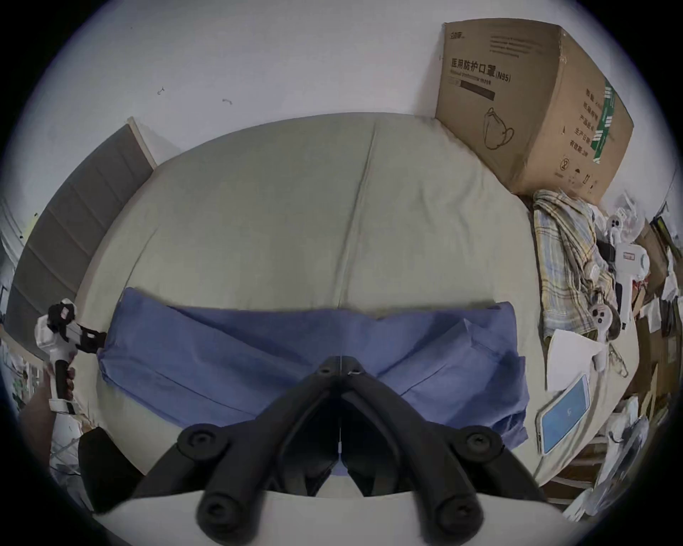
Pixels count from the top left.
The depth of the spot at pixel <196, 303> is 25 centimeters.
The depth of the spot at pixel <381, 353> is 20 centimeters.
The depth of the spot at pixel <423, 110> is 66 centimeters.
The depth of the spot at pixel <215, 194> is 40 centimeters.
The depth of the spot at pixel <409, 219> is 31 centimeters.
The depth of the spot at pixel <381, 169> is 39 centimeters.
